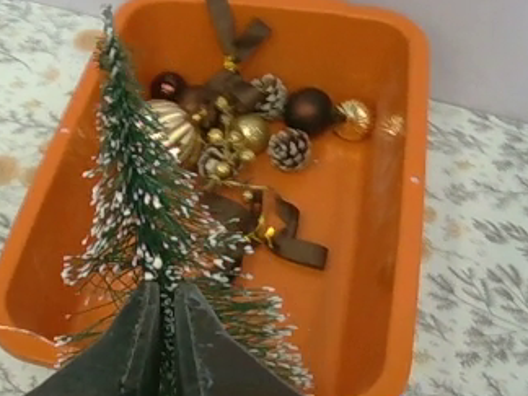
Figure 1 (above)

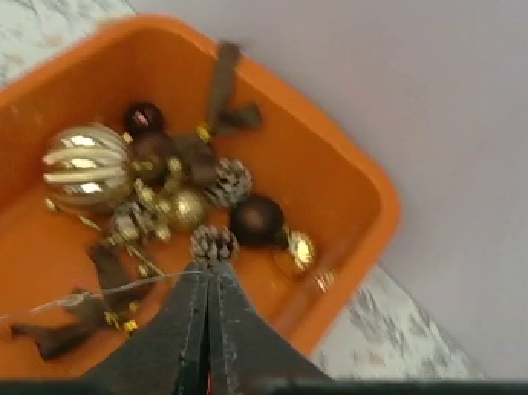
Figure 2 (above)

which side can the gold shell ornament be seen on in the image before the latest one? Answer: Left
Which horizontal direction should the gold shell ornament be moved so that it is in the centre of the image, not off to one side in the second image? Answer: Right
